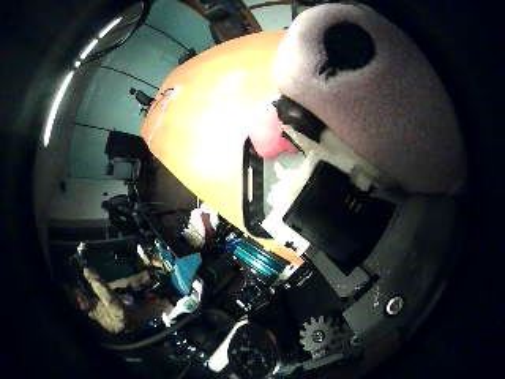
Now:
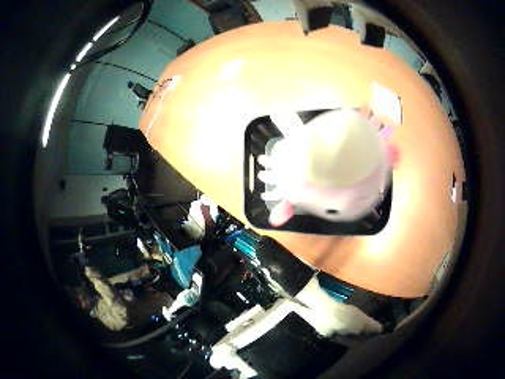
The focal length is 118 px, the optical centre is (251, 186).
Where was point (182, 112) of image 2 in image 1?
[183, 123]
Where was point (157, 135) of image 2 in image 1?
[158, 143]
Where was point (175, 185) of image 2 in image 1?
[176, 193]
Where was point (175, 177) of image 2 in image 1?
[176, 185]
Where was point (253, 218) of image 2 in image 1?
[251, 227]
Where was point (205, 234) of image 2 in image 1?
[206, 242]
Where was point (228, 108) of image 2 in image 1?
[227, 120]
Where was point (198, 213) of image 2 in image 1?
[198, 221]
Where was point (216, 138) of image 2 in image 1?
[217, 149]
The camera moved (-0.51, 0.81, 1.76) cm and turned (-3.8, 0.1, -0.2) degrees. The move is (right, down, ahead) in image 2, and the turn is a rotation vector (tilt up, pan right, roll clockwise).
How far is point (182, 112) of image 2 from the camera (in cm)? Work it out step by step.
Match in image 1: (183, 123)
Lens distortion: too large to triangulate
Depth ≈ 66.5 cm
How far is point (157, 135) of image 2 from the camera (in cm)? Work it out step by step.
Match in image 1: (158, 143)
Lens distortion: too large to triangulate
Depth ≈ 84.8 cm
